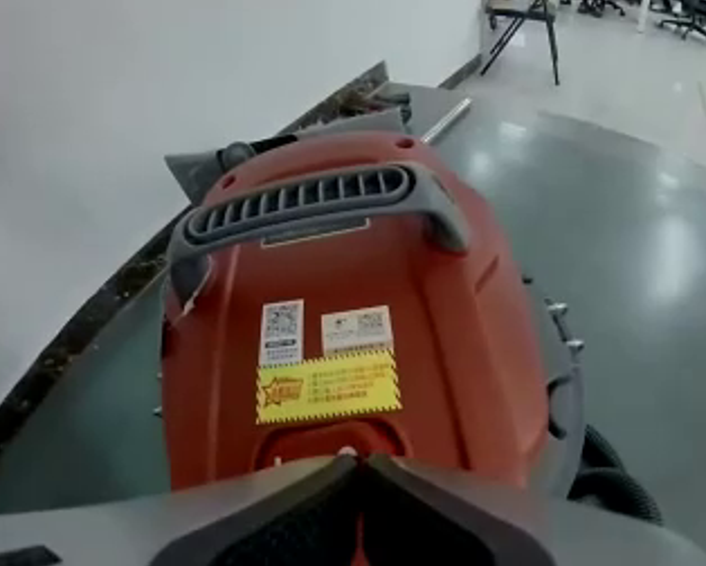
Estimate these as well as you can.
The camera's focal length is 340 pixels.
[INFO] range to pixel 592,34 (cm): 217.1
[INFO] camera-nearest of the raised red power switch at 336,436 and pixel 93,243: raised red power switch at 336,436
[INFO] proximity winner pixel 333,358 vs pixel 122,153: pixel 333,358
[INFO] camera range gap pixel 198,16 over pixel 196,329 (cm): 48.7
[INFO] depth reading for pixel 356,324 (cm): 14.1
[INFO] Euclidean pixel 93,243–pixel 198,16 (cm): 58.0
